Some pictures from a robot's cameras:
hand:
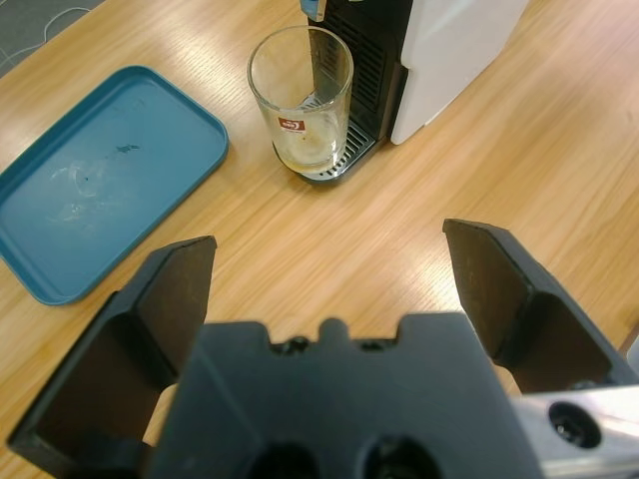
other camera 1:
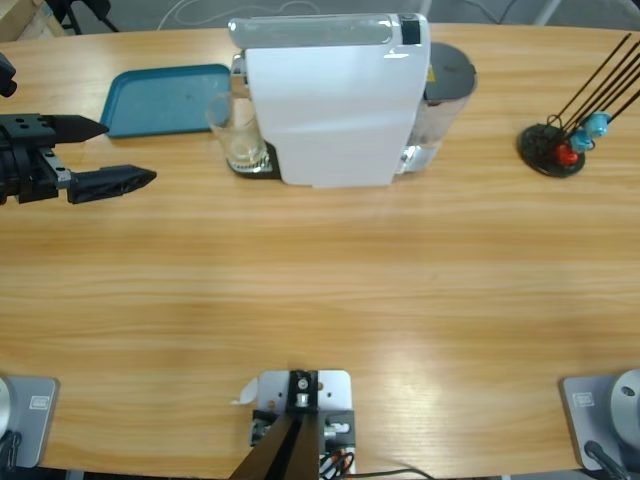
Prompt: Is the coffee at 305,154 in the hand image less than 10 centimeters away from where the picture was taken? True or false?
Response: False.

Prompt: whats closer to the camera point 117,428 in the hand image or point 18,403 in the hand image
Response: Point 117,428 in the hand image.

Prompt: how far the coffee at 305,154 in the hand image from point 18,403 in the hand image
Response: Roughly 33.5 centimeters.

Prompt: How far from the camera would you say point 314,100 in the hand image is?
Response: Roughly 28.4 centimeters.

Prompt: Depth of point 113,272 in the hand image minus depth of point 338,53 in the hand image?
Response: Roughly 7.1 centimeters.

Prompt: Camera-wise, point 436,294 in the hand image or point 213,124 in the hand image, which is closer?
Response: Point 436,294 in the hand image.

